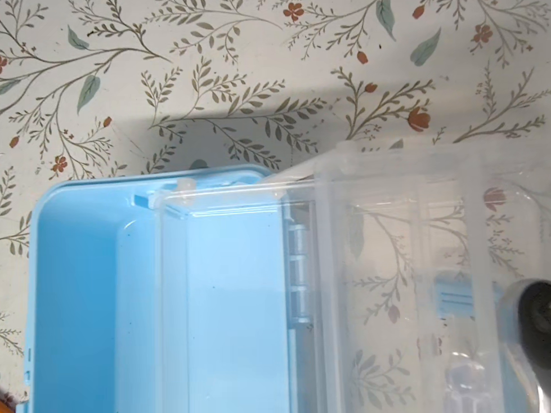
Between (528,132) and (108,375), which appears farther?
(108,375)

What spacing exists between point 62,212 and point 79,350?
0.084 metres

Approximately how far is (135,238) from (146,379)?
99 millimetres

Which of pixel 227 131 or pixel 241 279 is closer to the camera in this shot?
pixel 241 279

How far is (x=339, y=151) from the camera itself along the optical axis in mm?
280

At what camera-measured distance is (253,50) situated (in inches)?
12.32

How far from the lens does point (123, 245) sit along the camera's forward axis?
30.6cm

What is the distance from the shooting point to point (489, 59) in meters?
0.263

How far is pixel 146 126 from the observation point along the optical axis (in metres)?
0.325

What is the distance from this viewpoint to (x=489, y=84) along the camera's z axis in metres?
0.260

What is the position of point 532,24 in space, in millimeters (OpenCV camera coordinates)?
(185, -121, 260)

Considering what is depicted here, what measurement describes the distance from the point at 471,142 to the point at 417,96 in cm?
5.0

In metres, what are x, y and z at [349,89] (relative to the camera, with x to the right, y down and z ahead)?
(0.057, -0.081, 0.287)

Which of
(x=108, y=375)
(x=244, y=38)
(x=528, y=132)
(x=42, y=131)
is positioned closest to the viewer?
(x=528, y=132)

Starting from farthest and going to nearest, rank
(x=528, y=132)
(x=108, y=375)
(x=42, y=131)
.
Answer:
1. (x=42, y=131)
2. (x=108, y=375)
3. (x=528, y=132)

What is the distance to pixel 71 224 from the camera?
0.870 feet

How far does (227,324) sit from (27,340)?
11.5cm

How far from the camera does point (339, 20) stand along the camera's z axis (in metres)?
0.299

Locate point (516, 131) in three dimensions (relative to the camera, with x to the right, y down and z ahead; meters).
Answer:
(0.169, -0.049, 0.249)

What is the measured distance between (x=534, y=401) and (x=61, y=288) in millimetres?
262

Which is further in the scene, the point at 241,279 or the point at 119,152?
the point at 119,152

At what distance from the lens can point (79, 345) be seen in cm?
26.2

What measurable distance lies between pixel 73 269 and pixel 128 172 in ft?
0.288
